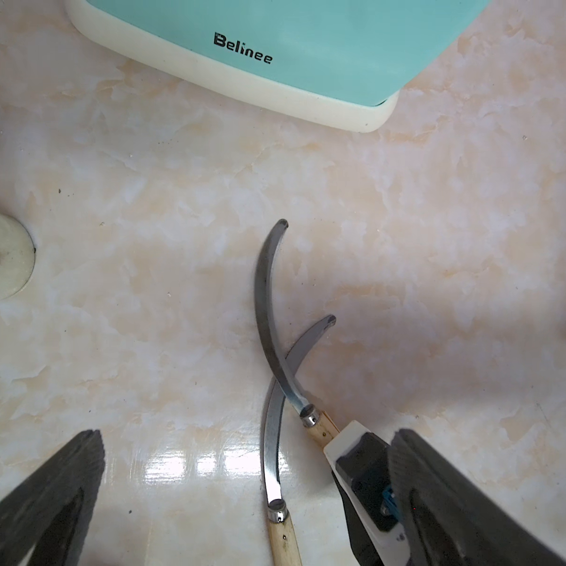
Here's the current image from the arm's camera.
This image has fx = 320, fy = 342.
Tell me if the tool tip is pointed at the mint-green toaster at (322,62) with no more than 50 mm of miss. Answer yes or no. no
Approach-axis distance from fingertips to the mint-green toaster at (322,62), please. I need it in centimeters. around 19.6 cm
